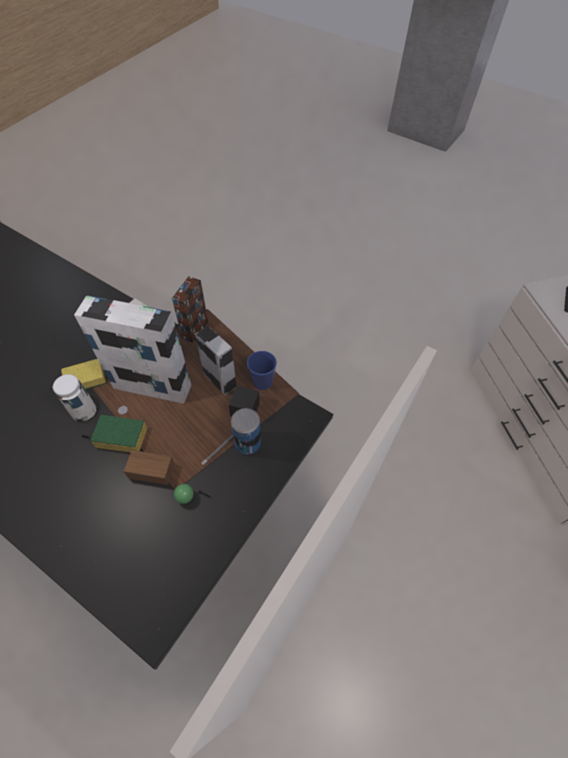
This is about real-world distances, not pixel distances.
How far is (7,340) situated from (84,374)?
30.6 cm

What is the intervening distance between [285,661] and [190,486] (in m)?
1.011

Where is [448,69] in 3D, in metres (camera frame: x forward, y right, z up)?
(3.142, 1.114, 2.095)

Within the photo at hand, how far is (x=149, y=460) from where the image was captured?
43.09 inches

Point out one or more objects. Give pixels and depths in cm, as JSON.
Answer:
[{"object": "box", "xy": [216, 360], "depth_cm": 112.9}]

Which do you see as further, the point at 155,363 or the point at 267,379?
the point at 267,379

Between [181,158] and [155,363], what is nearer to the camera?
[155,363]

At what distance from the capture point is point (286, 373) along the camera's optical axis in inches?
93.91

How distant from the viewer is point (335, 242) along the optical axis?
294.8 cm

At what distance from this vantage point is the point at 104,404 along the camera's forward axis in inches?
48.35

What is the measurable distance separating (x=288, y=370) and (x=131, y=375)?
1.293 metres

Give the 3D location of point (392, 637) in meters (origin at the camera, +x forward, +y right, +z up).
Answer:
(1.735, 0.405, -0.966)

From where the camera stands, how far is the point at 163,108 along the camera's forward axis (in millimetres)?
3818

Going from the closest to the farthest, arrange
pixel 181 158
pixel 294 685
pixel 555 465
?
pixel 294 685
pixel 555 465
pixel 181 158

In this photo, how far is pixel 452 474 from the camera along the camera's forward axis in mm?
2098

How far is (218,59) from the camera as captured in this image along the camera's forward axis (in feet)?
14.181

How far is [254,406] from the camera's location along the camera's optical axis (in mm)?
1173

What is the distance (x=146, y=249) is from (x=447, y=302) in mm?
1850
